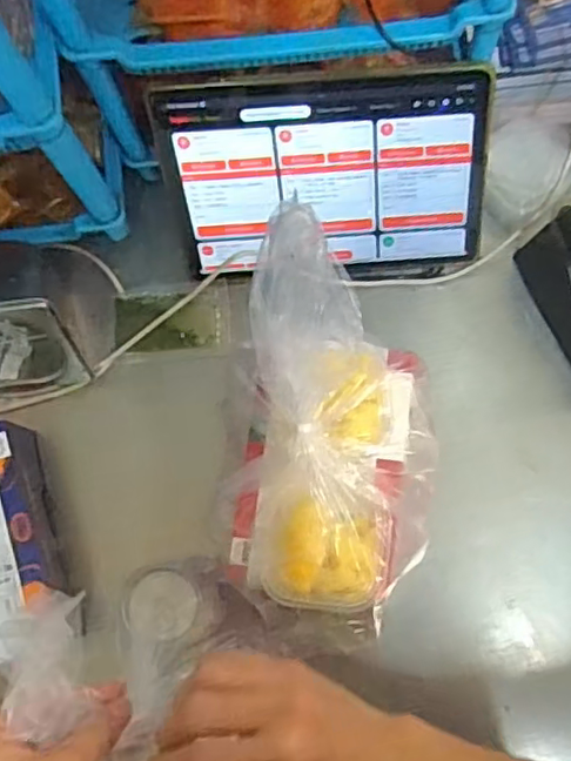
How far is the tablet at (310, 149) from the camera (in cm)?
56.3
